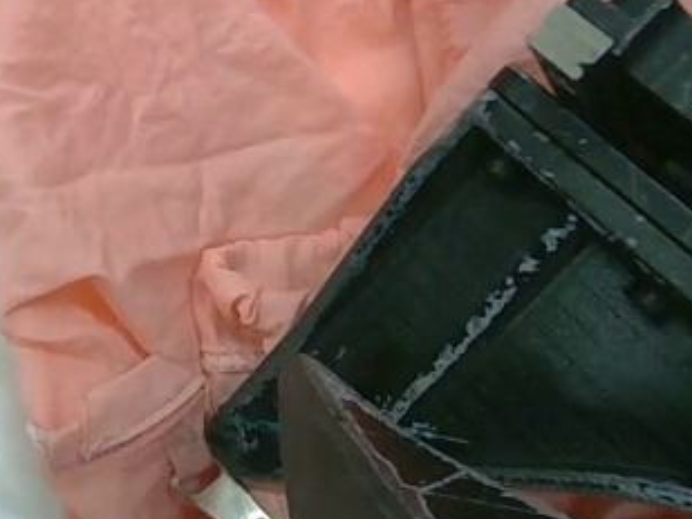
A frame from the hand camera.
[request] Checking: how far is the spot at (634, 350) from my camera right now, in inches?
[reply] ~6.1 in.
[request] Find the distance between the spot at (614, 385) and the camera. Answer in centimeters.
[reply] ~15.6 cm.
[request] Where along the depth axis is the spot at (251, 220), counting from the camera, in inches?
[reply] ~7.8 in.
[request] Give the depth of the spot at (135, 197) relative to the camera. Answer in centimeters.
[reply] ~17.8 cm.
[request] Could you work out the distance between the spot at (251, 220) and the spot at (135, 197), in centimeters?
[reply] ~2.8 cm.
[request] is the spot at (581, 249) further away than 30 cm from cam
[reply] No.
